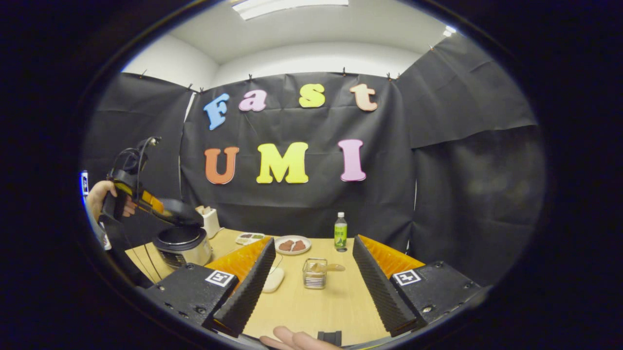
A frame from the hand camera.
The estimated distance from the spot at pixel (211, 116) to the chopstick holder @ (314, 279) is 145.5 cm.
Taking depth into account, the spot at pixel (298, 119) and the spot at pixel (441, 185) are 104.8 cm apart.
The spot at pixel (329, 121) lies at a distance from the spot at pixel (403, 221) of about 94.7 cm.
The real-world distance between the spot at pixel (315, 89) and the spot at pixel (247, 228) is approximately 129.9 cm.
Along the camera's viewing axis, the spot at pixel (329, 121) is 101.5 cm out.
The spot at pixel (298, 119) is at a depth of 102.8 cm.
